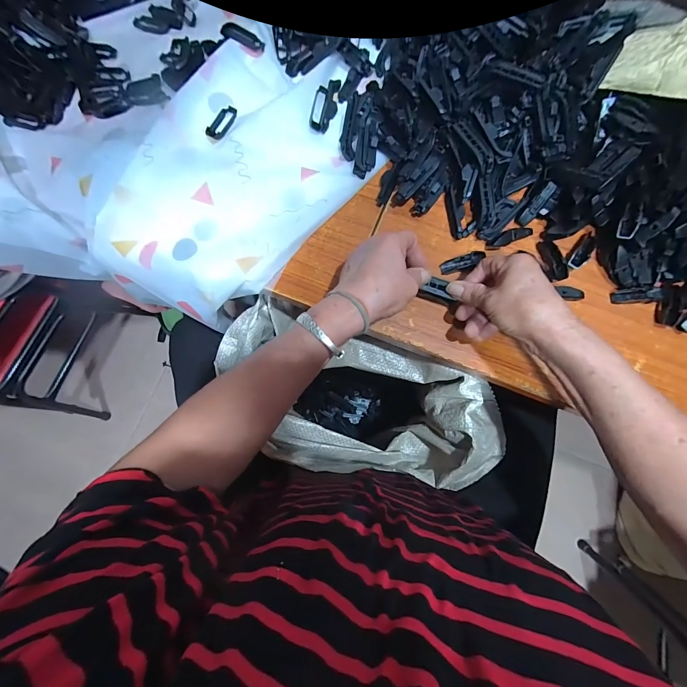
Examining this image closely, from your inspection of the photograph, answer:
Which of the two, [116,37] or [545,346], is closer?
[545,346]

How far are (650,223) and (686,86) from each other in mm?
128

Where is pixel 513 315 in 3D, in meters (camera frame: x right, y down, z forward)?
(0.153, -0.026, 0.290)

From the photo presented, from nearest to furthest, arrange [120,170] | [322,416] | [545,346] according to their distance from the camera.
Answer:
[545,346] → [120,170] → [322,416]

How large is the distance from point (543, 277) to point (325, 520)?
0.884 ft

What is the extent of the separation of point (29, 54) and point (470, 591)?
0.766 meters

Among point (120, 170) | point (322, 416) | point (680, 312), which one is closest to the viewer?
point (680, 312)

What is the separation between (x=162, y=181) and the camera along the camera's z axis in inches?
15.41

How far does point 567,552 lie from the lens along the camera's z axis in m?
0.858

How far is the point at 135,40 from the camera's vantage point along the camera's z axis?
1.516ft

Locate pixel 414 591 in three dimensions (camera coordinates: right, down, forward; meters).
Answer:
(0.043, 0.150, 0.194)

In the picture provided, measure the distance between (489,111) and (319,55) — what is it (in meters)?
0.238

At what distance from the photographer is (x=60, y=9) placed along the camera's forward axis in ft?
1.555

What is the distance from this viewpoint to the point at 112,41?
1.525 feet

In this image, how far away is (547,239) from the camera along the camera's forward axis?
0.383 meters

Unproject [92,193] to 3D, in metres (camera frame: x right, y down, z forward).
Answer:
(-0.310, -0.186, 0.397)

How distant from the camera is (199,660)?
0.462ft

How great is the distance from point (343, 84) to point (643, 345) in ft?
1.609

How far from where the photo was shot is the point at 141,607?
5.88 inches

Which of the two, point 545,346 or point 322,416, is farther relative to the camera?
point 322,416

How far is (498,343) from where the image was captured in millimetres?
372

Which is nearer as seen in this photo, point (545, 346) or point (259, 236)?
point (545, 346)

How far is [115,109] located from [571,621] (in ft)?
2.321
